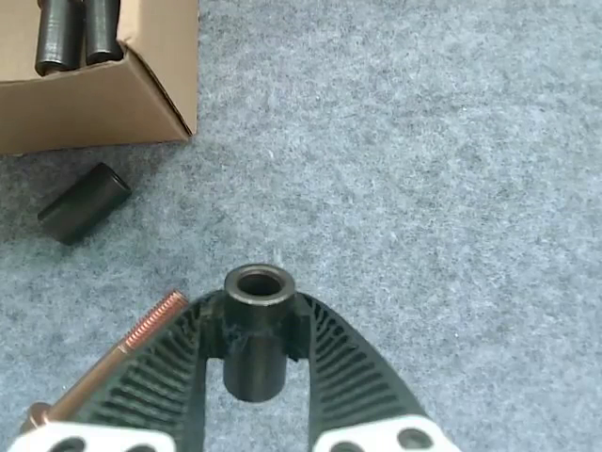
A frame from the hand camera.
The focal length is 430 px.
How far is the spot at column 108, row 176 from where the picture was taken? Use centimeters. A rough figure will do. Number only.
17

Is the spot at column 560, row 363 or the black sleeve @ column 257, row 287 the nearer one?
black sleeve @ column 257, row 287

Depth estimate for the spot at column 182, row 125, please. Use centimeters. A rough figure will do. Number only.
18

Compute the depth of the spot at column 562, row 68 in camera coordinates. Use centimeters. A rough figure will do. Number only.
19

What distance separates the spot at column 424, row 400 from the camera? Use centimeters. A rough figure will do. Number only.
16

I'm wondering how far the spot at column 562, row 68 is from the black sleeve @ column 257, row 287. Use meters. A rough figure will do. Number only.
0.17

